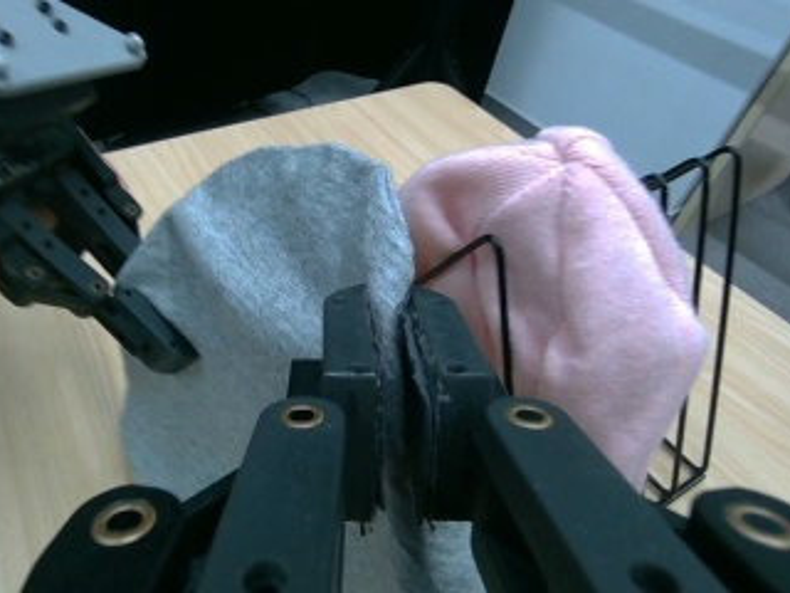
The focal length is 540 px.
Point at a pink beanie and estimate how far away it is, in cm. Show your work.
Position in the image: (546, 191)
Edge pixels: (467, 153), (679, 407)
Size in the image = sqrt((679 - 467)**2 + (407 - 153)**2) = 331 px
Physical size ~ 11.8 cm
Distance = focal length * physical size / size in the image = 540 * 11.8 / 331 = 19.3 cm
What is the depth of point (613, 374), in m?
0.184
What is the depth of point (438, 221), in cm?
21.1
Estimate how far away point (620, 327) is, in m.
0.181
